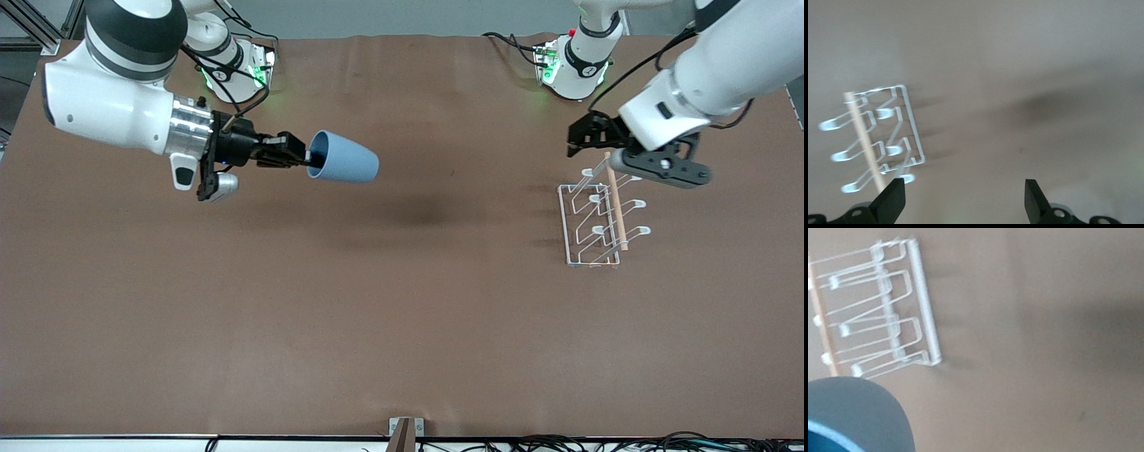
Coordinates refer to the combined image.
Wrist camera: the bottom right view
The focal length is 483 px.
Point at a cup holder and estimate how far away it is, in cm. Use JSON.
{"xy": [869, 307], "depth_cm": 106.8}
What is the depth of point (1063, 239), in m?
0.610
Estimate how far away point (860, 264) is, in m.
1.052
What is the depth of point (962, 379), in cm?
87.8
